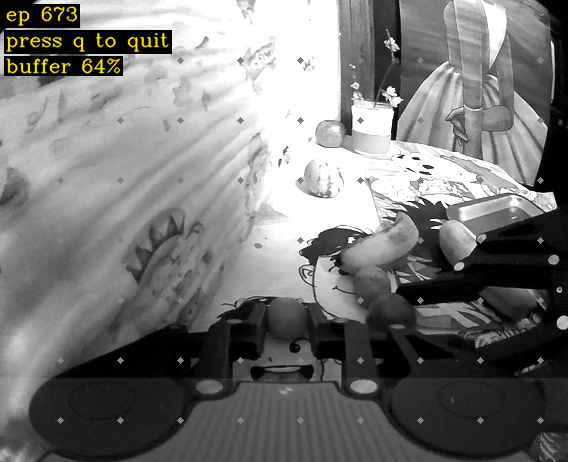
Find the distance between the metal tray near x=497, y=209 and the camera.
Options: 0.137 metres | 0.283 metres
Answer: 0.283 metres
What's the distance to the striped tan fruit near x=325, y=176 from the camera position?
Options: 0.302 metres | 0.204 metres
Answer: 0.302 metres
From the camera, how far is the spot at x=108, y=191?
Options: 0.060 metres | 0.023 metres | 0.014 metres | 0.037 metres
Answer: 0.060 metres
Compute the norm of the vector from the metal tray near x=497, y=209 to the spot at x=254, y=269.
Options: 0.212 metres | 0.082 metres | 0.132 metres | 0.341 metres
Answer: 0.341 metres
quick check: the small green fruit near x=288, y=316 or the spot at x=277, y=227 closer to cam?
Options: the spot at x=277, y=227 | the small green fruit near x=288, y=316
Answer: the small green fruit near x=288, y=316
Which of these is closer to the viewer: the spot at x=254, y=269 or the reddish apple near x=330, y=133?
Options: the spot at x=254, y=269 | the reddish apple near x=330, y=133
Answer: the spot at x=254, y=269
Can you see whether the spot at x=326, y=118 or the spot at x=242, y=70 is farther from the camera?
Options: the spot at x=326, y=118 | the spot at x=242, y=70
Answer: the spot at x=326, y=118
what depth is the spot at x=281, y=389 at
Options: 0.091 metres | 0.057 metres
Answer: 0.057 metres
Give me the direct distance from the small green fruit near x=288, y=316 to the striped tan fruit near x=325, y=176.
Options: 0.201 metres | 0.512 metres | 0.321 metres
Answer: 0.201 metres
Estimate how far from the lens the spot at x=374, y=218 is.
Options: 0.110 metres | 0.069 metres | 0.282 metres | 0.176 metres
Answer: 0.282 metres
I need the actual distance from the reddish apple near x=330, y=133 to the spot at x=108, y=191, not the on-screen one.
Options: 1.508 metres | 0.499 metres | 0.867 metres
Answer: 0.499 metres
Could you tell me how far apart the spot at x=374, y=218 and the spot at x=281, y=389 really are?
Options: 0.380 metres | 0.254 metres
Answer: 0.254 metres
